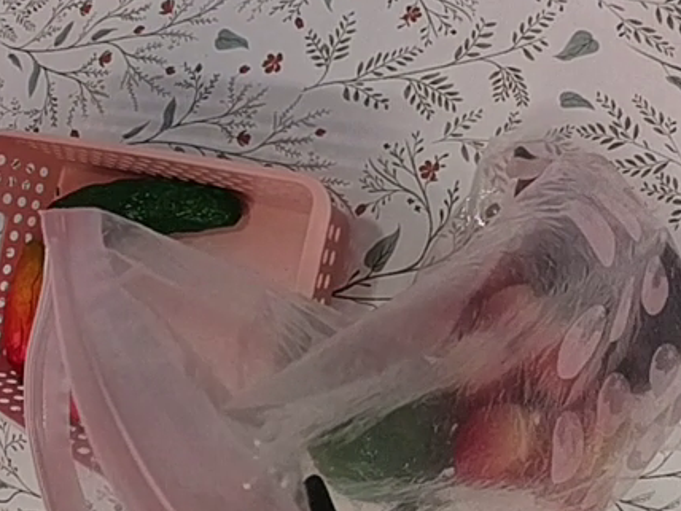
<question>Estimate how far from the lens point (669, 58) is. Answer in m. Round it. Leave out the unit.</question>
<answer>0.30</answer>
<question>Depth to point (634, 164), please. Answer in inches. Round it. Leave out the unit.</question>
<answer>12</answer>
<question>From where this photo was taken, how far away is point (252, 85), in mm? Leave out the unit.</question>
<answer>383</answer>
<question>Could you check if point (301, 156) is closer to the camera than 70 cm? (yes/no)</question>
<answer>yes</answer>
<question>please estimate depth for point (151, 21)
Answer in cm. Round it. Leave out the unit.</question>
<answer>42</answer>
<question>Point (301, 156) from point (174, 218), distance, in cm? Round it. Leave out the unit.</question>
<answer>10</answer>
